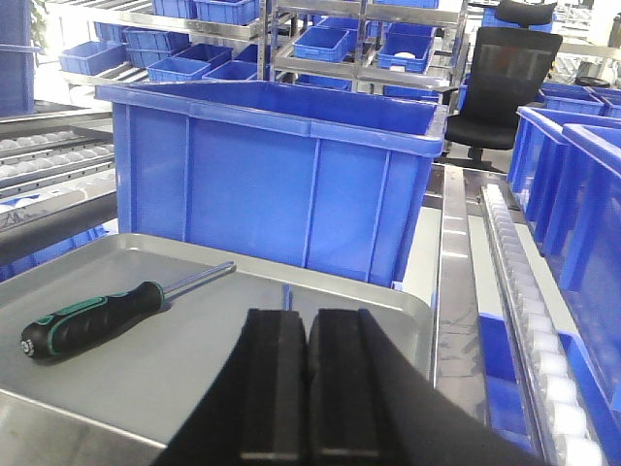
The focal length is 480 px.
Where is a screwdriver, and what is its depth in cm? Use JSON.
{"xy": [81, 324], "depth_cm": 33.5}
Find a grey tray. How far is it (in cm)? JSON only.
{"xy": [137, 383], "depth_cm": 31.4}
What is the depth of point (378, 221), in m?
0.437
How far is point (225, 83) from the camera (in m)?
0.728
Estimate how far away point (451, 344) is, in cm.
37.0
